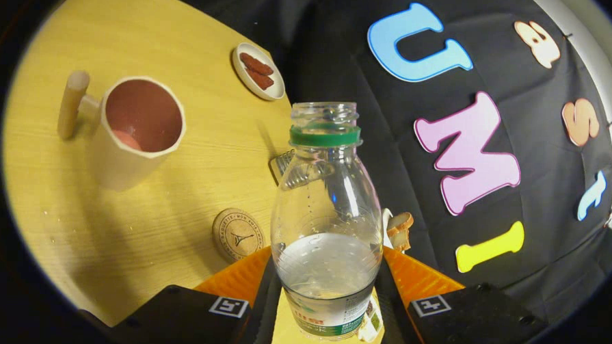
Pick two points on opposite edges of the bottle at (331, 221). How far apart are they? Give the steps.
Real span ≈ 5.0 cm
Endpoints: (271, 221), (381, 221)
Span in the image = 381 - 271 = 110 px
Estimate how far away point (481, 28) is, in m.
0.546
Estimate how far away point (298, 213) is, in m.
0.090
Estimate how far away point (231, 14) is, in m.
0.760
